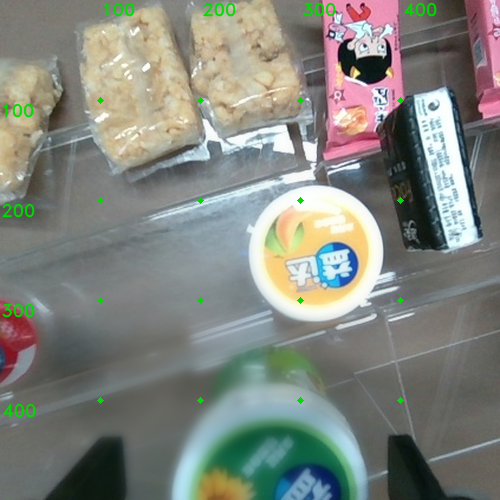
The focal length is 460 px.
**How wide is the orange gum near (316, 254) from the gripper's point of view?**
My estimate is 5 centimeters.

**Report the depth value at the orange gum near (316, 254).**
Close to 18 centimeters.

